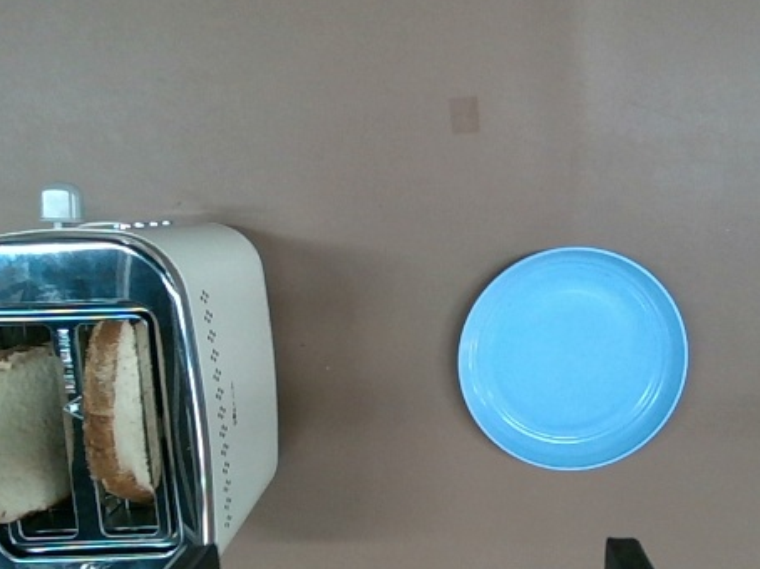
### In the frame, is the toaster to the right or to the left of the blue plate @ (575,340)?
Left.

### Relative to the toaster, which way is the bread slice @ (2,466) in the photo: right or left?
Left.

### Which way, up or down in the image, would the blue plate @ (575,340) have to slide to end up at the bread slice?
Down.

### In the image, should the bread slice move up or down to reach the toaster?
Up.

### Imagine the robot picked up the bread slice and placed it at the blue plate @ (575,340). Would it have moved the object closer to the camera or farther from the camera?
Farther.

### Can you tell me whether moving the gripper 13 cm forward would bring its fingertips beyond the toaster? Return a boolean.
False

